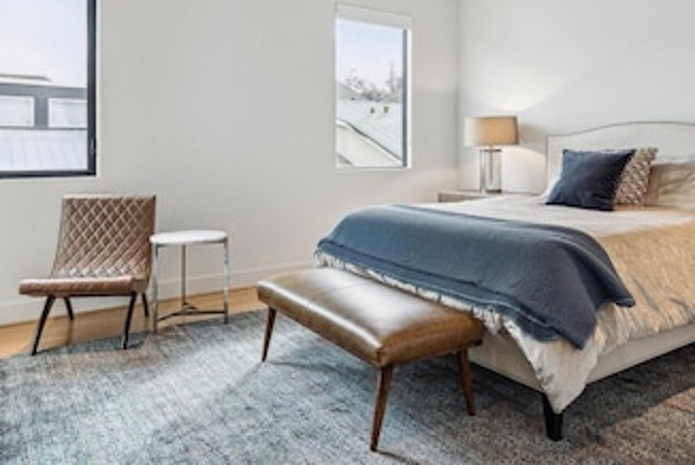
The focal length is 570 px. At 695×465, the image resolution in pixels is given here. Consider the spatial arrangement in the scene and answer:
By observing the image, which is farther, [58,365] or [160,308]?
[160,308]

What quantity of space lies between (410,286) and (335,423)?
722 mm

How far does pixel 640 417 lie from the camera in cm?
245

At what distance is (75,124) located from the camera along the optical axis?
3834 millimetres

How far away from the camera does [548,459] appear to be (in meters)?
2.14

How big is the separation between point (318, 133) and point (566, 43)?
7.28 feet

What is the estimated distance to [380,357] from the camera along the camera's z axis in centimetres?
213

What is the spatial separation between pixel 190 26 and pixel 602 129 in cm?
321

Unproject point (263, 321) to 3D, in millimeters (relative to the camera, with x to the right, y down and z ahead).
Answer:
(-536, 544, 3778)

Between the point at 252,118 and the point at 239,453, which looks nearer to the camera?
the point at 239,453

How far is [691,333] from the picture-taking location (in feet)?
9.56

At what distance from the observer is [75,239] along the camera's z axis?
3.57 m

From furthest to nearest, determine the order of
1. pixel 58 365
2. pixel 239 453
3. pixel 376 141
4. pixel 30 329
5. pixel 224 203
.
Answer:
1. pixel 376 141
2. pixel 224 203
3. pixel 30 329
4. pixel 58 365
5. pixel 239 453

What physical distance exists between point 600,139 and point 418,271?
2371mm

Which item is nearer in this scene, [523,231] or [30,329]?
[523,231]

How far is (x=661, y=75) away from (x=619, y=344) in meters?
2.54

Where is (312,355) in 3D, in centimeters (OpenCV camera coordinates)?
(-18, 63, 315)

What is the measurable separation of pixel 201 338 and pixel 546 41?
144 inches

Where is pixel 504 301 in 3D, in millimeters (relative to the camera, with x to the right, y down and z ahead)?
(635, 265, 2335)

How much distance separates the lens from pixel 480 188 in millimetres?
5338

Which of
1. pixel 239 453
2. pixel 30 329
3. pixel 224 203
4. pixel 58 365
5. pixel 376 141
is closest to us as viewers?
pixel 239 453

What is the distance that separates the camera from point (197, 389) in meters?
2.77

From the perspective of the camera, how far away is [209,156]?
14.2 feet
